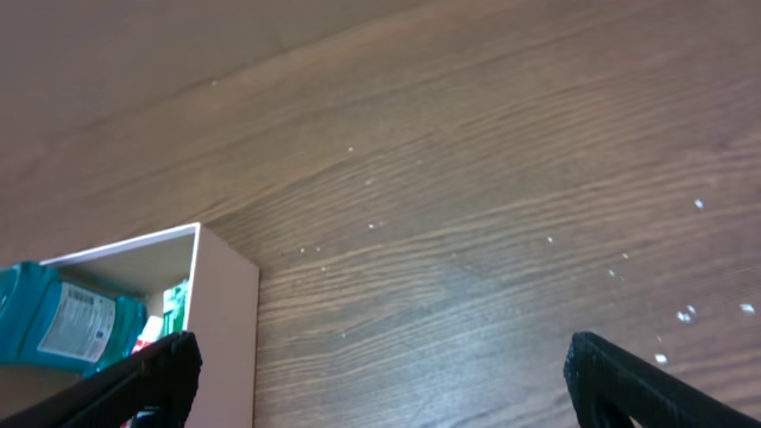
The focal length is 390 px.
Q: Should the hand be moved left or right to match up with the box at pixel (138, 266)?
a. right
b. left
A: b
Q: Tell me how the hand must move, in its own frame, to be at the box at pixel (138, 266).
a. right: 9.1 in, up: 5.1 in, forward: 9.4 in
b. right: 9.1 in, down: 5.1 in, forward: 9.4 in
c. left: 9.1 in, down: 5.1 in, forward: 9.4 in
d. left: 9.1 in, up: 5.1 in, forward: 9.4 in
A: c
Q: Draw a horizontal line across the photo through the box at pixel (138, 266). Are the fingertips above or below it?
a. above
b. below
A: b
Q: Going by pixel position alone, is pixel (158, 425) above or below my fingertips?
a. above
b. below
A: b
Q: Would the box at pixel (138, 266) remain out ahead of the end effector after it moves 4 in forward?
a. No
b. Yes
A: b
